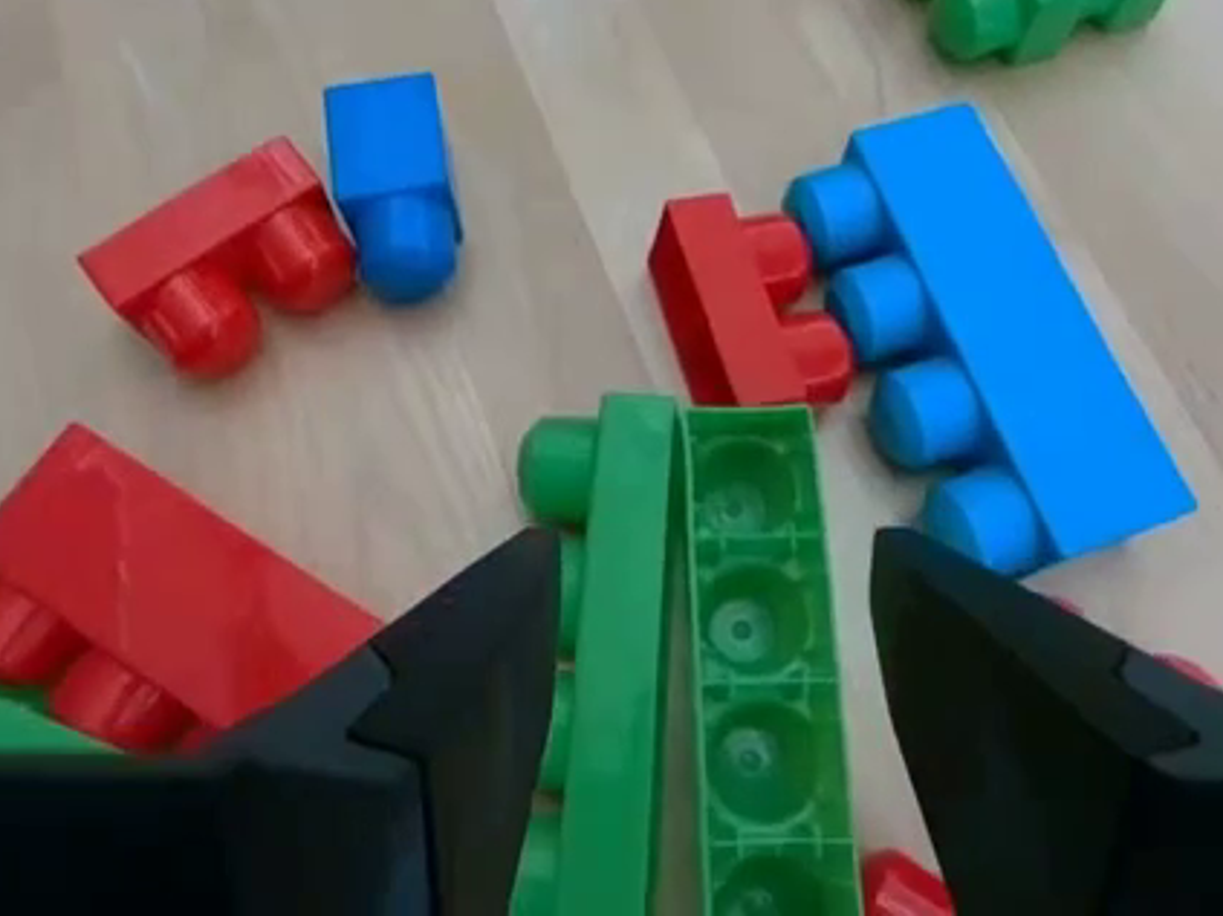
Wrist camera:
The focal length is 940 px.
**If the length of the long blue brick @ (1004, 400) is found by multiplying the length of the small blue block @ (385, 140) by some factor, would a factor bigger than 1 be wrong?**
No.

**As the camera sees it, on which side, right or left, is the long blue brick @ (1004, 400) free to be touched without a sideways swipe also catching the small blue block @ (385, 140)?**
Right.

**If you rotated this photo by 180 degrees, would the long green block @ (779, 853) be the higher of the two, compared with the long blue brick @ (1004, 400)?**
Yes.

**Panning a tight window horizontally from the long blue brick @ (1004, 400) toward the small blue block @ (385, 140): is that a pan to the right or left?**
Left.

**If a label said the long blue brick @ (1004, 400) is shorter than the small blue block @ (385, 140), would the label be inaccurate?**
Yes.

